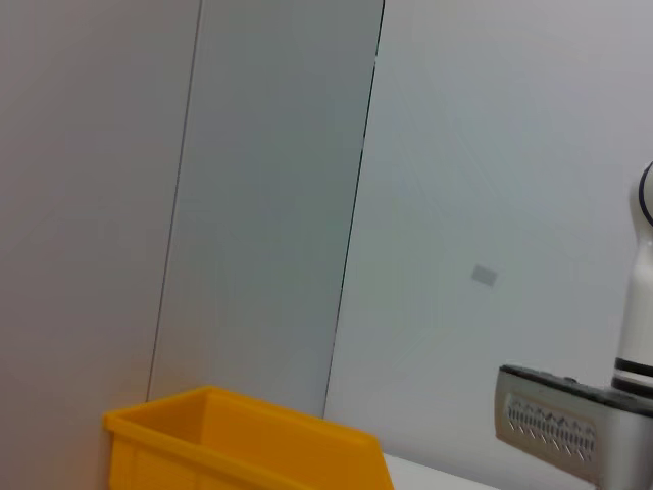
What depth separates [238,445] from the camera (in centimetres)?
60.0

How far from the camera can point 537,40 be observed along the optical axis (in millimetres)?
843

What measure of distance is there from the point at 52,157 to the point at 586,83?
2.215ft

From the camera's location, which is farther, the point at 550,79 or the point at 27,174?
the point at 550,79

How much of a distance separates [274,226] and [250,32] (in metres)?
0.21

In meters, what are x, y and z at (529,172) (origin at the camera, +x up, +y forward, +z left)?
(0.103, 0.844, -0.282)

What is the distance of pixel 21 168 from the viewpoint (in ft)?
1.33

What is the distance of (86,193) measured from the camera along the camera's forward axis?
0.46 m

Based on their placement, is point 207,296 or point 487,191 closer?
point 207,296

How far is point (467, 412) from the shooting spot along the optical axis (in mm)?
868

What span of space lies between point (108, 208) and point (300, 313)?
15.16 inches

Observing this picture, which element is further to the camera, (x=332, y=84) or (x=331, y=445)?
(x=332, y=84)

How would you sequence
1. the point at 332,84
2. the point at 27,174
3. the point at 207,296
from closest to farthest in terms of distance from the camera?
the point at 27,174, the point at 207,296, the point at 332,84

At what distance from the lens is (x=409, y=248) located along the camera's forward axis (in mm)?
907

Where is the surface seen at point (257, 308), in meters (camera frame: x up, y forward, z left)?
(-0.070, 0.710, 0.071)

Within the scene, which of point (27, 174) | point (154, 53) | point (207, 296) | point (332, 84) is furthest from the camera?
point (332, 84)

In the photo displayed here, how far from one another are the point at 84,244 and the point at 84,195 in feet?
0.12

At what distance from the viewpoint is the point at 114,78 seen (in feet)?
1.52

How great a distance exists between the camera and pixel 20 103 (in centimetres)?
39.9

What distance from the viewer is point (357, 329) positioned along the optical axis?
0.94m

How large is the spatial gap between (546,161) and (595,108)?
88 millimetres

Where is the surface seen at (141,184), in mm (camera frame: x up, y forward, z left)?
(52, 504, 144)

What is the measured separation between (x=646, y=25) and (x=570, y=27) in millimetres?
90
